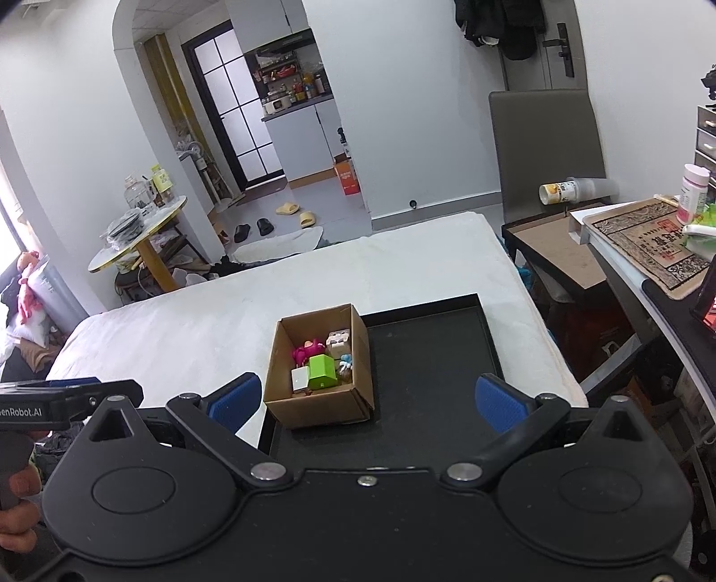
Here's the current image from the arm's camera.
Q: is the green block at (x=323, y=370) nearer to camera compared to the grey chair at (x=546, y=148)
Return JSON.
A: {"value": true}
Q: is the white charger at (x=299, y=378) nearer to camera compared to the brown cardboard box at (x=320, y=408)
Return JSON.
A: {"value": false}
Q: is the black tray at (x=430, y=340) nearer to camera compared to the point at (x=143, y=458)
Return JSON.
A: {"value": false}
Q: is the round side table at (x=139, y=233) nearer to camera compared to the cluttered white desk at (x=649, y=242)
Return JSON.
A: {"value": false}
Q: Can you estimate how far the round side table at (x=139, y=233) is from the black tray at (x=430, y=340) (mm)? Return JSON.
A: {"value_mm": 1130}
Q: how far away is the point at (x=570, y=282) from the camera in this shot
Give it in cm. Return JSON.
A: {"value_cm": 58.9}
